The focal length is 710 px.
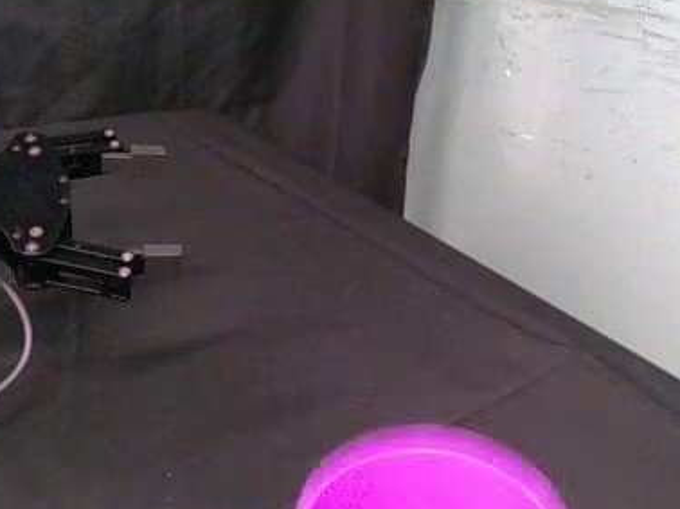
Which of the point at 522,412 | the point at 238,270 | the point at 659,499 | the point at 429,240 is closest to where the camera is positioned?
the point at 659,499

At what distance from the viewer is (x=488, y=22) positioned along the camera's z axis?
85.6 centimetres

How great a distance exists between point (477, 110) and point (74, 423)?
2.183 ft

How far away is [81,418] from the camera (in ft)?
1.244

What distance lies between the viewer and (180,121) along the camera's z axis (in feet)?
2.726

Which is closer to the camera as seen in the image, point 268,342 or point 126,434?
point 126,434

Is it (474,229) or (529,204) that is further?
(474,229)

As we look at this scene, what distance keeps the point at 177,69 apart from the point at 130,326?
0.453 meters

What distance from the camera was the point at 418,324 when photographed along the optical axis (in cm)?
47.8

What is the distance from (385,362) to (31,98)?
1.735 ft

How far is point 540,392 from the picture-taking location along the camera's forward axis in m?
0.417

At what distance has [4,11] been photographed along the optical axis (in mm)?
723

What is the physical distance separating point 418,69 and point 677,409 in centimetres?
53.7

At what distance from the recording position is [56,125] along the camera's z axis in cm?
79.2

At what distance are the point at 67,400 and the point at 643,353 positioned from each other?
0.612m

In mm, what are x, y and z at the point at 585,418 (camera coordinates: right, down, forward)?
(143, 95, 397)

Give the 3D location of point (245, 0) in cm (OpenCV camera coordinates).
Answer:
(-10.3, -27.9, 82.9)

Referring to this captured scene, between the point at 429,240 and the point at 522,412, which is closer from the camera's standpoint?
the point at 522,412

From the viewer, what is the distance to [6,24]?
0.728m

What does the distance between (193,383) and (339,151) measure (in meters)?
0.562

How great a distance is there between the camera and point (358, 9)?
0.849m

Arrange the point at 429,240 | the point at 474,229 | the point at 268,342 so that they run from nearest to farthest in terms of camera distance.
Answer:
the point at 268,342 < the point at 429,240 < the point at 474,229

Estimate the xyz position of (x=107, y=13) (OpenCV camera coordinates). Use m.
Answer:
(-0.236, -0.243, 0.768)
